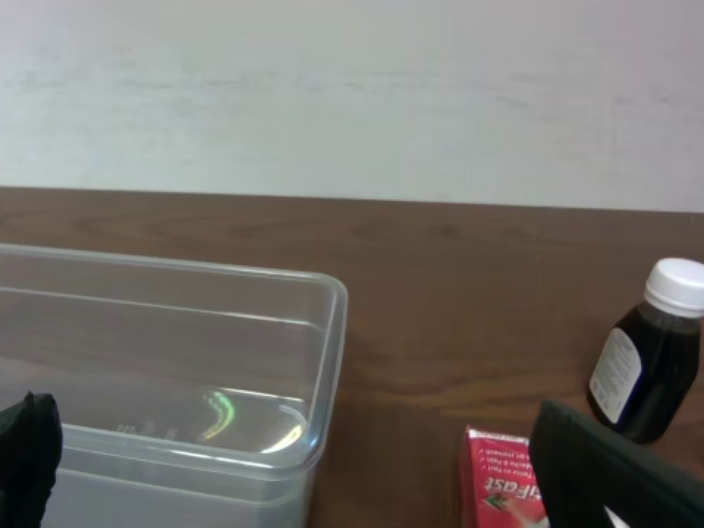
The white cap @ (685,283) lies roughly 254 mm from the fingertips.
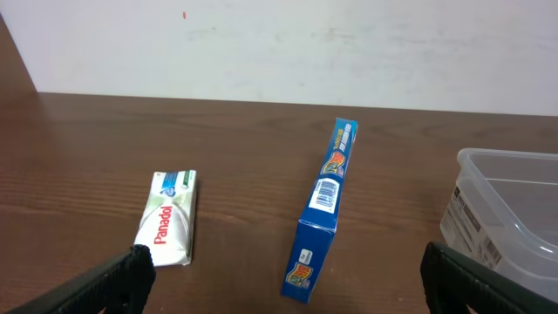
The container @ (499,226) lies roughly 216 mm from the fingertips.
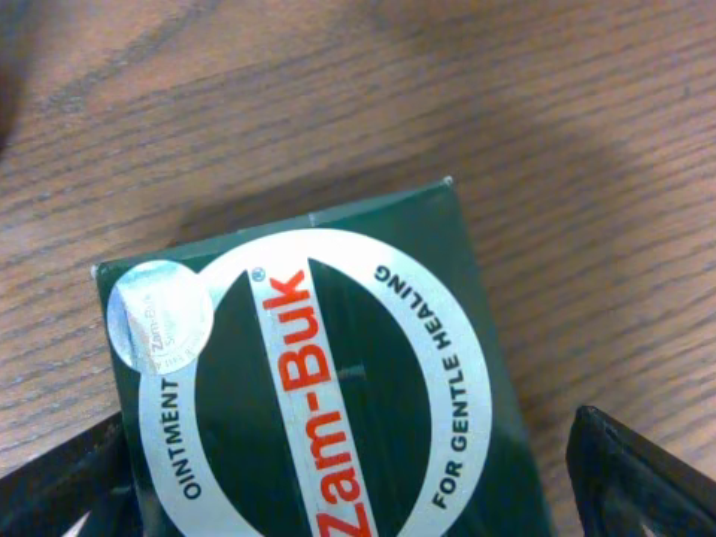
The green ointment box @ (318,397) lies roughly 27 mm from the fingertips.
